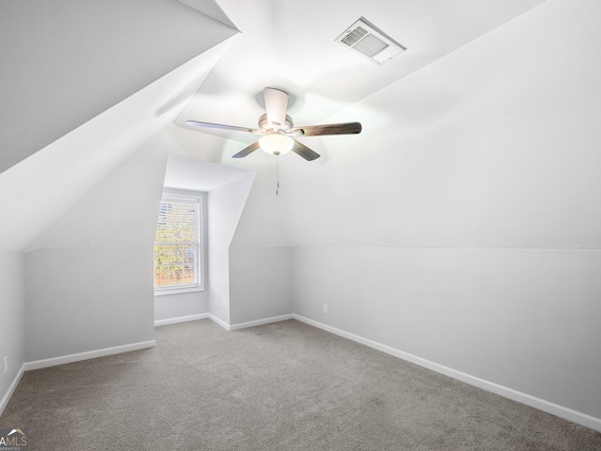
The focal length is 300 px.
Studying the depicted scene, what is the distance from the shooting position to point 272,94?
2.31 meters

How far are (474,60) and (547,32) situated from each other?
359mm

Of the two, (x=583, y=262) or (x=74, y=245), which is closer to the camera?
(x=583, y=262)

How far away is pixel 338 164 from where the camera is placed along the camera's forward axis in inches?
124

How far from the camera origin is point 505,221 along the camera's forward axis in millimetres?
2373

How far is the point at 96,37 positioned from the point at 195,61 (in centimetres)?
55

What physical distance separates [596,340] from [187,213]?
207 inches

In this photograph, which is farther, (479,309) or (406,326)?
(406,326)

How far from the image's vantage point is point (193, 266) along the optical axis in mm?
5271

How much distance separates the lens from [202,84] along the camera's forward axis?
2246 mm

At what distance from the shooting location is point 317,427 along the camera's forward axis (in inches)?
83.7

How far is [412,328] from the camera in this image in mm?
3271

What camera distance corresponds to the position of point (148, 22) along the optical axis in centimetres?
129

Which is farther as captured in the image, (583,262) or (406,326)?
(406,326)

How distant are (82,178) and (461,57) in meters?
2.89

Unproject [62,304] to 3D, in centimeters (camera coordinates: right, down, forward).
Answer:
(-267, 89, 332)

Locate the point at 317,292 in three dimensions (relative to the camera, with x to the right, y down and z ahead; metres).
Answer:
(0.27, 1.04, 4.60)

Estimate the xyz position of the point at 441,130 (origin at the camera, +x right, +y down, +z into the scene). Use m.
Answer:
(1.07, -0.71, 2.24)

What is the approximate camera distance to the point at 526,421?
215 cm

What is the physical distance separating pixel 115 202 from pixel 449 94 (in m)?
3.41

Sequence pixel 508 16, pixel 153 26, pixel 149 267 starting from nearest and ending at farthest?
pixel 153 26
pixel 508 16
pixel 149 267

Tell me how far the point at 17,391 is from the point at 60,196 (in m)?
1.89

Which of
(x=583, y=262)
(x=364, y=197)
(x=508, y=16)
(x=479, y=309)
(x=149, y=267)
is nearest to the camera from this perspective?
(x=508, y=16)
